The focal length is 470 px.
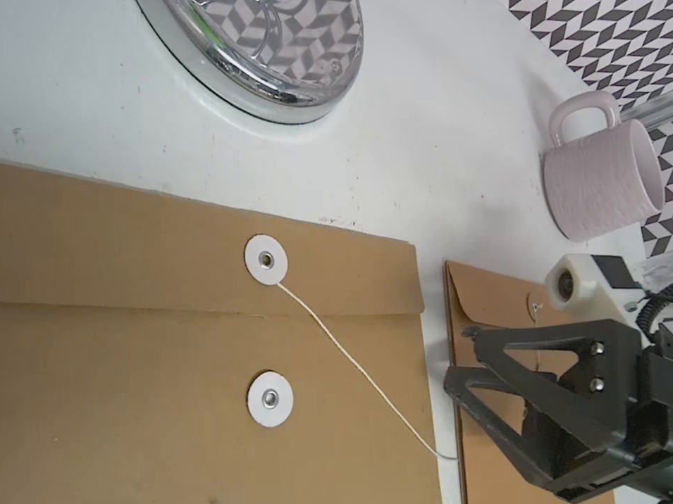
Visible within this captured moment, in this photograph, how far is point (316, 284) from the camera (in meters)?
0.27

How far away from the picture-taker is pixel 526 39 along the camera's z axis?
0.57 m

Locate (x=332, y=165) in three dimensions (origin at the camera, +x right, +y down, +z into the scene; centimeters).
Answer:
(-0.1, -4.9, 30.0)

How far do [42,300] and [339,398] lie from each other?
149mm

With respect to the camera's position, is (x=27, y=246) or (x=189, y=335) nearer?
(x=27, y=246)

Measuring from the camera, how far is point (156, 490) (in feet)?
0.60

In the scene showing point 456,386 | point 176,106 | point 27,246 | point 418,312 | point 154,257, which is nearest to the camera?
point 27,246

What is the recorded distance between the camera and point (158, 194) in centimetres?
21.9

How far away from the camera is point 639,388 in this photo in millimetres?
231

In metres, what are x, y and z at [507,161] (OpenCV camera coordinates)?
(0.167, -0.080, 0.461)

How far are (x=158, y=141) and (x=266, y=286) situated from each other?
0.272 feet

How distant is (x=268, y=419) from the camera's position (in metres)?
0.22

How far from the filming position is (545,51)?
611mm

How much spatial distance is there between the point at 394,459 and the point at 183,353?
0.458ft

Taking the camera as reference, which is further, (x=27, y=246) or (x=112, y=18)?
(x=112, y=18)

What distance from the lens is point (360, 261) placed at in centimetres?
29.3

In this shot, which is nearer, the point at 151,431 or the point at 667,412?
the point at 151,431

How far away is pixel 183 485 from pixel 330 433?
0.08 m

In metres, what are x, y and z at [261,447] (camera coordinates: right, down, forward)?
(-0.035, 0.088, 0.219)

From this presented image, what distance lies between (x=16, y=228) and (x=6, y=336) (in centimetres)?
3.7

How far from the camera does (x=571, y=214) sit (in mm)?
479

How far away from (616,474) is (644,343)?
0.07 metres

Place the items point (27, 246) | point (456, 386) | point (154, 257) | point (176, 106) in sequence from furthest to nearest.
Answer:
point (456, 386) > point (176, 106) > point (154, 257) > point (27, 246)
